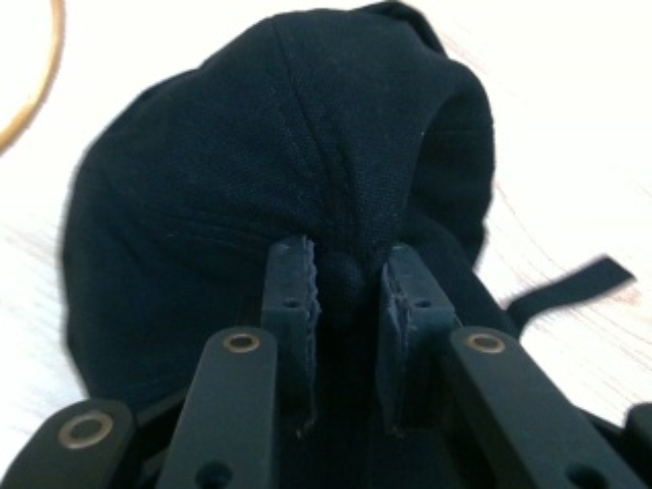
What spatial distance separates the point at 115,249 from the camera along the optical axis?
143mm

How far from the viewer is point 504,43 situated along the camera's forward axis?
223 millimetres

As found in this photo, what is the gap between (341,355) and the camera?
0.317 ft

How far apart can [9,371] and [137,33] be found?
16.0 cm

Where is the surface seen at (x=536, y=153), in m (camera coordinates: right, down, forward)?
(0.103, -0.044, 0.222)

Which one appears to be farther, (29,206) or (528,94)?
(528,94)

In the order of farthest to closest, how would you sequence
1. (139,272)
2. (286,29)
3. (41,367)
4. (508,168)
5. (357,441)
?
(508,168) → (41,367) → (139,272) → (286,29) → (357,441)

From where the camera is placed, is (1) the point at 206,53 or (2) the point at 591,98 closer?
(1) the point at 206,53

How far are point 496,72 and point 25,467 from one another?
23.7cm

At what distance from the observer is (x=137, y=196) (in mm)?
129

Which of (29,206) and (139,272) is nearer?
(139,272)

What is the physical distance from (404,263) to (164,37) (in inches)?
6.63

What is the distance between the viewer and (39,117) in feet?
0.615

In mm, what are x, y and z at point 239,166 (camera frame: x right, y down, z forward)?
(-23, -20, 114)

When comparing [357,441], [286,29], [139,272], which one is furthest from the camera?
[139,272]

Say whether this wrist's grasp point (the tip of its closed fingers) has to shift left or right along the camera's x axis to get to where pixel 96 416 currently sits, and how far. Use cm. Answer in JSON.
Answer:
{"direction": "left", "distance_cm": 3.3}

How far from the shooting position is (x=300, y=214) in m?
0.112

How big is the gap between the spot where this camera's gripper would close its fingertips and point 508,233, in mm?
136

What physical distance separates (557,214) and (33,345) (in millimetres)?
248

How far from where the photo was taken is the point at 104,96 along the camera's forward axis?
192 mm

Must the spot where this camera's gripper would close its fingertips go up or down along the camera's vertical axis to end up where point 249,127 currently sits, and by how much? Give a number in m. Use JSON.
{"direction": "up", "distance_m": 0.039}

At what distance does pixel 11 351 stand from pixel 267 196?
0.149 meters

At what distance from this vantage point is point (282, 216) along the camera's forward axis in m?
0.113

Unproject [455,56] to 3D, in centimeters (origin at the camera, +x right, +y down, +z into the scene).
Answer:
(6.3, -9.2, 21.9)

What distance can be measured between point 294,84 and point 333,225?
0.036 m

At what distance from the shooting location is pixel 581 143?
22.6cm

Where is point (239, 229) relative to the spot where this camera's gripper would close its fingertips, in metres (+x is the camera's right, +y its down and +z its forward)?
(-0.026, -0.013, 0.006)
